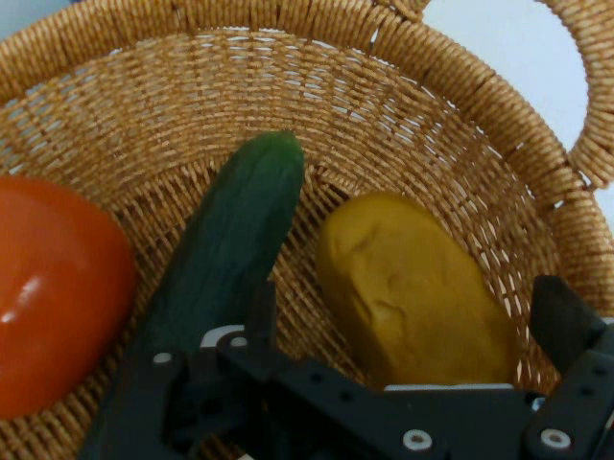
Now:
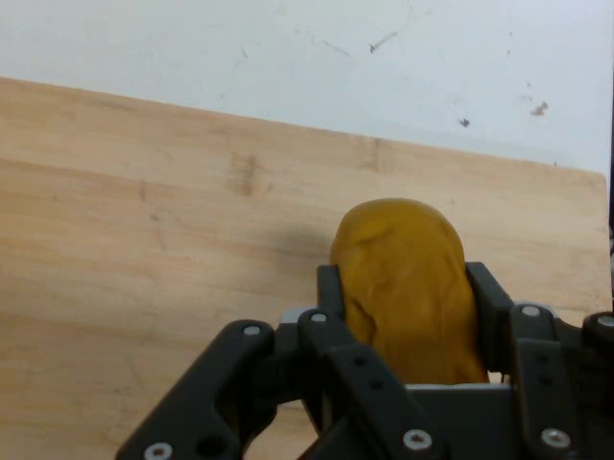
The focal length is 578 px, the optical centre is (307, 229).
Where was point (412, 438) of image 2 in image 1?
on the gripper
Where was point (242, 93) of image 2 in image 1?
out of view
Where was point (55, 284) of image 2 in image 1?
out of view
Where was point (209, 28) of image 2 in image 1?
out of view
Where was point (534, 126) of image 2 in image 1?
out of view
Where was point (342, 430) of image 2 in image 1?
on the gripper
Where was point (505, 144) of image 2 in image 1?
out of view
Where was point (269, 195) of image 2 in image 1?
out of view
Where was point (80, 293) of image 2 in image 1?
out of view
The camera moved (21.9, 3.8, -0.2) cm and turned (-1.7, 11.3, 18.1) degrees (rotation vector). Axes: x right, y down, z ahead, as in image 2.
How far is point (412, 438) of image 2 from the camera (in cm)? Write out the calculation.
Match in image 1: it moves with the camera, so can't triangulate
Depth by eye ≈ 9.4 cm
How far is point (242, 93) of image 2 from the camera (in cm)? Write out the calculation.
Match in image 1: out of view, so can't triangulate
Depth by eye ≈ 31.4 cm
